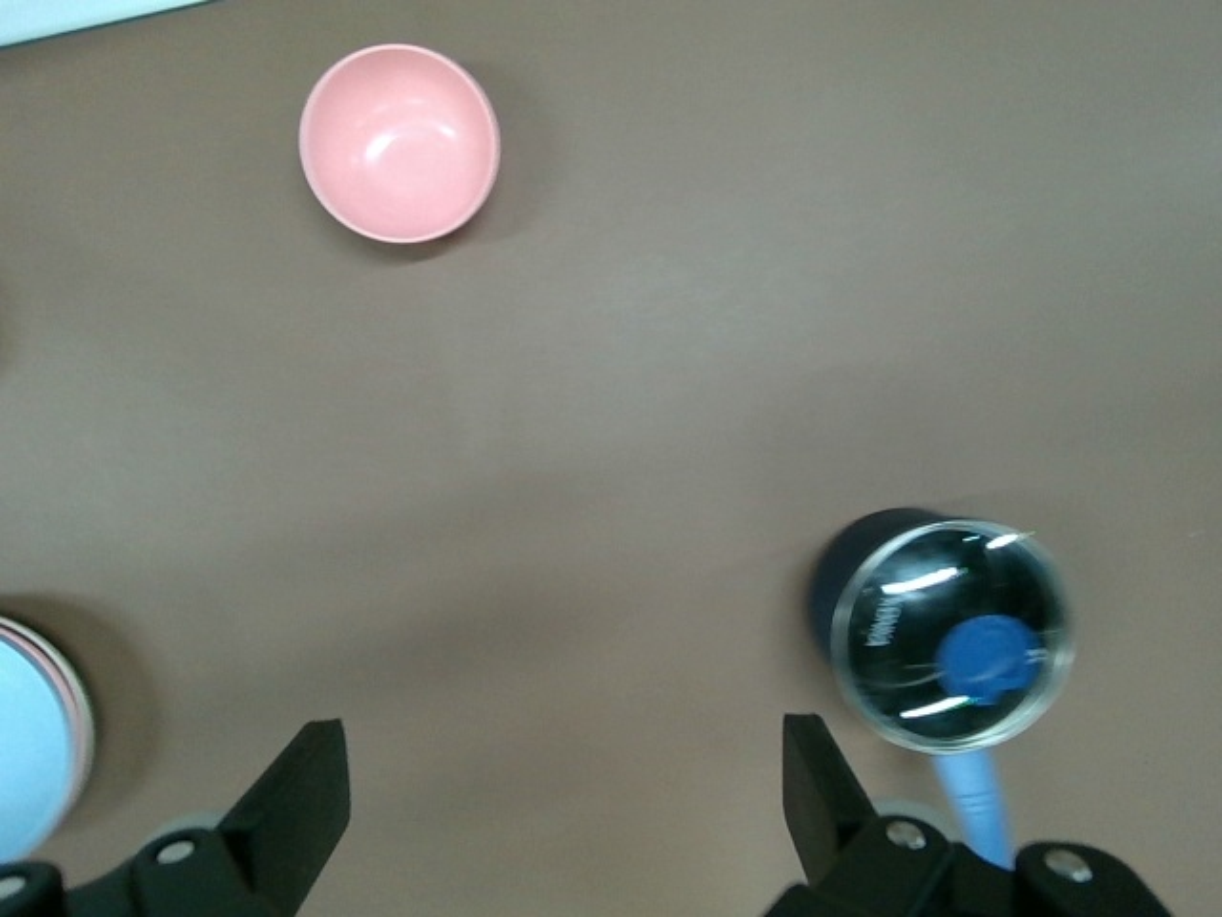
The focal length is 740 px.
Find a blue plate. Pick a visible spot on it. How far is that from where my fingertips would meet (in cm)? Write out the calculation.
Where the fingertips would meet: at (567, 730), depth ≈ 16.4 cm
Blue plate: at (29, 774), depth ≈ 54.3 cm
Forward = object depth - fingertip depth = 54.3 - 16.4 = 37.9 cm
Right of the fingertips ≈ -42.4 cm
Down from the fingertips ≈ 17.2 cm
Distance = √(forward² + right² + down²) = √(37.9² + (-42.4)² + 17.2²) = 59.4 cm
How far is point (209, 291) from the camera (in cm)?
56.7
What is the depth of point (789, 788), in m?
0.142
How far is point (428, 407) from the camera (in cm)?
58.2
